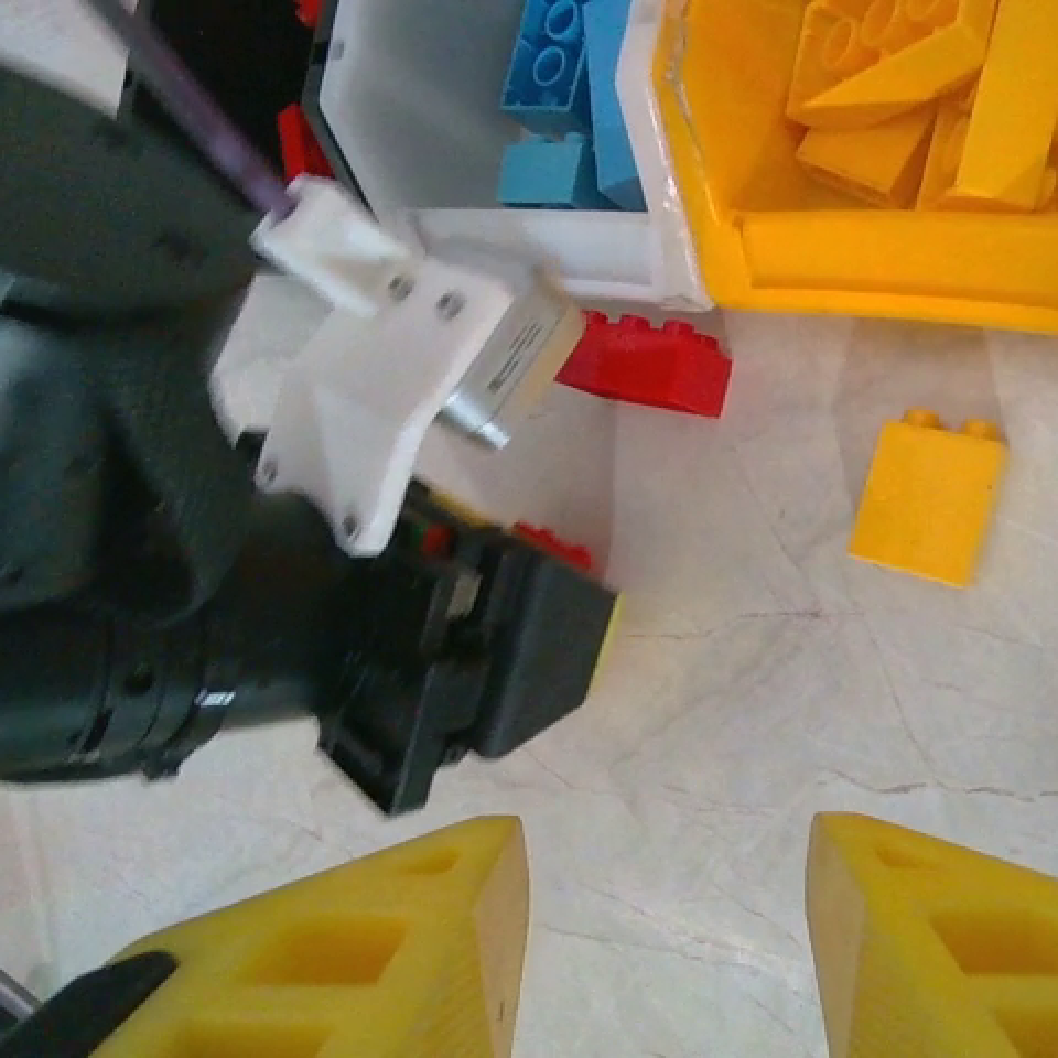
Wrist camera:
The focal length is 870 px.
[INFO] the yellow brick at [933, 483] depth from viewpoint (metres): 0.223
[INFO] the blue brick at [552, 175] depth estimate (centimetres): 26.9
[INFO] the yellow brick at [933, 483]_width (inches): 1.3
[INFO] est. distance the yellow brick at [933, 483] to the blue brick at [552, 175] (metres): 0.150
